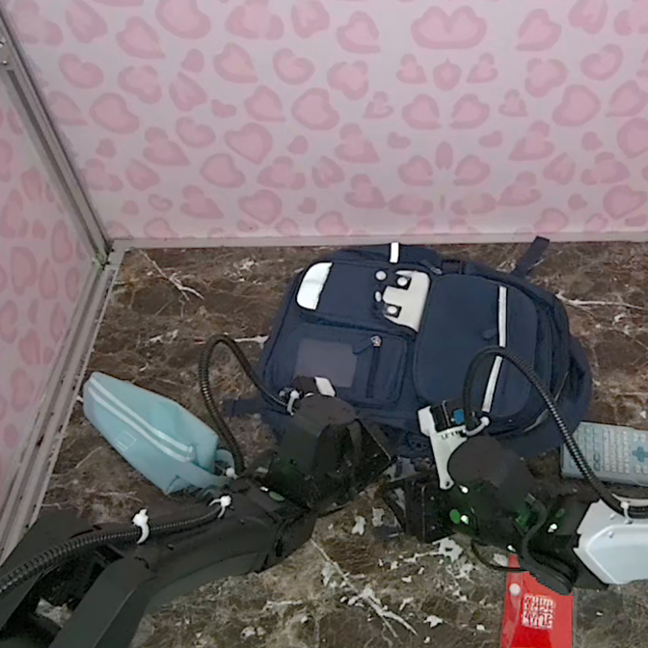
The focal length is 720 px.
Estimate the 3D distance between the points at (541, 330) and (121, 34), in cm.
71.1
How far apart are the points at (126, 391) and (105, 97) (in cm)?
43.3
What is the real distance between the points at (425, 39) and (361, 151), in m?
0.210
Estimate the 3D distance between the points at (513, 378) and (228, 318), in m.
0.462
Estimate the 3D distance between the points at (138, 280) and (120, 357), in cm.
15.7
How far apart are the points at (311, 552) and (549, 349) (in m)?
0.413
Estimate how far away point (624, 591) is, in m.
0.861
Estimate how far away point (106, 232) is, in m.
1.257
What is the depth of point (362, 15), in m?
0.971
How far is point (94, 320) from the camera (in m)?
1.156
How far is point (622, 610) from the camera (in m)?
0.846
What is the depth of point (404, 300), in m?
1.050
